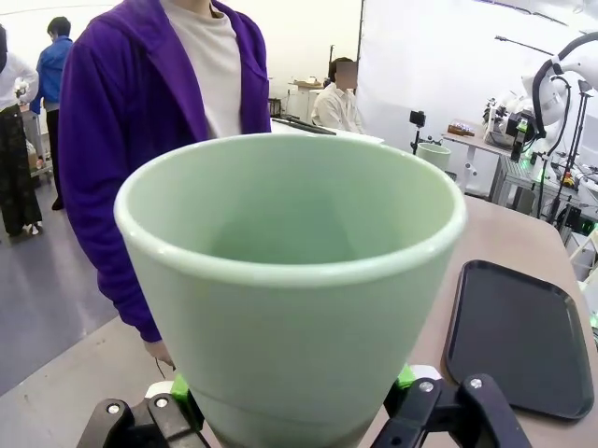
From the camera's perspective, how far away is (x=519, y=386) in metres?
0.354

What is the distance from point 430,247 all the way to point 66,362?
1683 millimetres

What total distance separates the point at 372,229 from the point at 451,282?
0.544 metres

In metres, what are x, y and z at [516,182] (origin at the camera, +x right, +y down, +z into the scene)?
(1.413, -0.309, 1.814)

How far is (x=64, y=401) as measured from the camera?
3.426 ft

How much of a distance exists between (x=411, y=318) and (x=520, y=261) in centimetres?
76.3

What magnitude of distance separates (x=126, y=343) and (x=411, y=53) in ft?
10.297

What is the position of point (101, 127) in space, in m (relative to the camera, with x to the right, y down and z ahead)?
(-0.285, -0.155, 0.433)

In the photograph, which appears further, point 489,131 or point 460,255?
point 489,131

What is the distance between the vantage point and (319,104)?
247.1 centimetres

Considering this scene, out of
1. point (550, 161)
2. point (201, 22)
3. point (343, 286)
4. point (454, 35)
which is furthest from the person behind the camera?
point (454, 35)

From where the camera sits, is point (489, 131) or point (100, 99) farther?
point (489, 131)

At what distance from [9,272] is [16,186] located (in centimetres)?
66.7

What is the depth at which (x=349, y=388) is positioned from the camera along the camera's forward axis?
0.066 meters

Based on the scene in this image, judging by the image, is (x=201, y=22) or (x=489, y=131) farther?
(x=489, y=131)

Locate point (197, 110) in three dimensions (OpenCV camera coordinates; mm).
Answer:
(-152, -192, 501)

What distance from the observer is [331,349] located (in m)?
0.057

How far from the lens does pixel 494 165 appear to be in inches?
93.17

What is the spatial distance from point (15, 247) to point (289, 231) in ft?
9.020

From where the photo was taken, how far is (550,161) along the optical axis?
170.9cm

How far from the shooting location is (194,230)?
9.7 centimetres

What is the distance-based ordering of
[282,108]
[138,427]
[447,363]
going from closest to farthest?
[138,427]
[447,363]
[282,108]

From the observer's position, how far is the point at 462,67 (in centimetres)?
252.0
